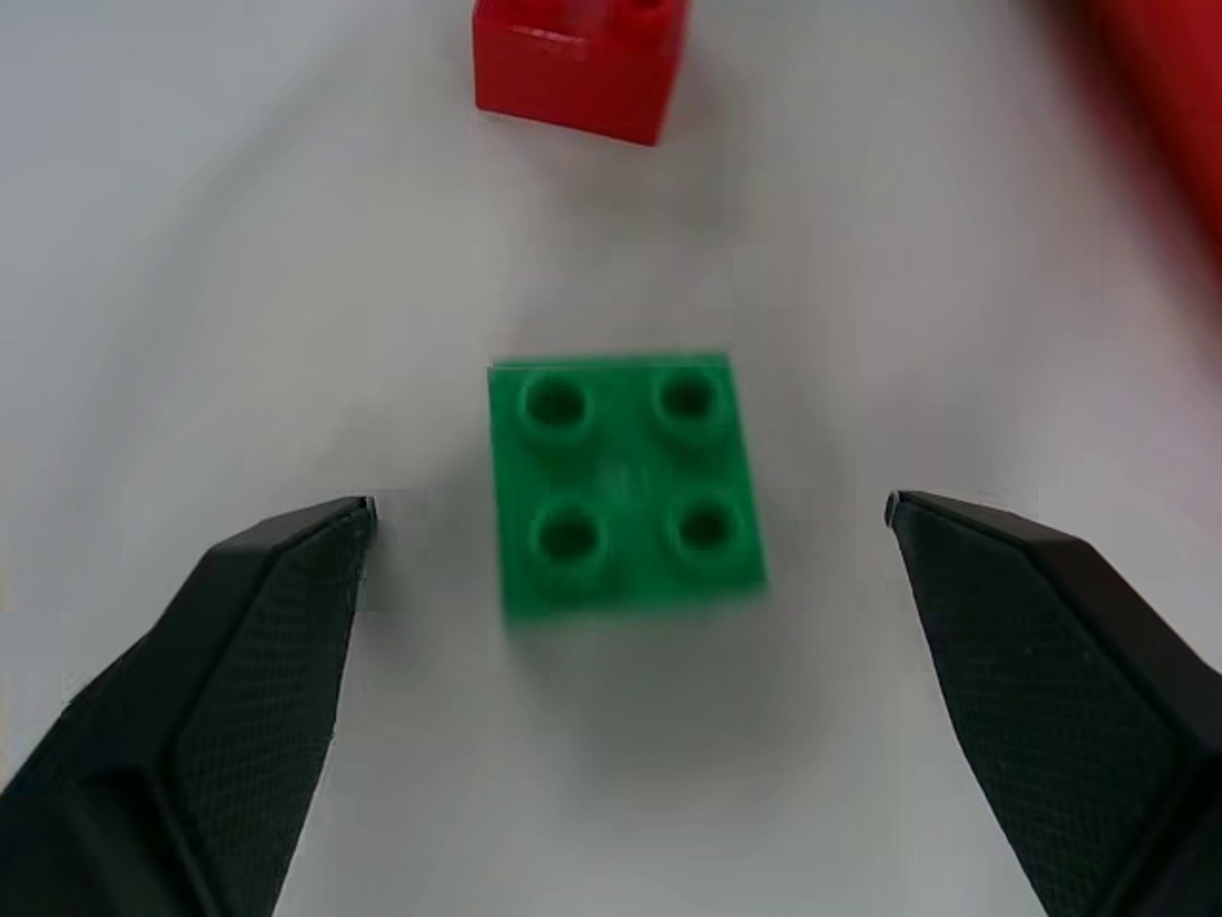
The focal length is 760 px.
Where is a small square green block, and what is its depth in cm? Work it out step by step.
Pixel: (625, 507)
Edges: (612, 358), (637, 609)
Size in the image = √((637 − 612)² + (609 − 358)²) = 252 px
Real size ≈ 3.1 cm
Distance from the camera = focal length × real size / size in the image = 760 × 3.1 / 252 = 9.3 cm
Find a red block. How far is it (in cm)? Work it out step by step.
Pixel: (587, 65)
Edges: (476, 72), (674, 72)
Size in the image = 674 − 476 = 198 px
Real size ≈ 3.1 cm
Distance from the camera = focal length × real size / size in the image = 760 × 3.1 / 198 = 11.9 cm
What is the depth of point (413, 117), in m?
0.122
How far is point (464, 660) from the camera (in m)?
0.100
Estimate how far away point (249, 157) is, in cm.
11.7
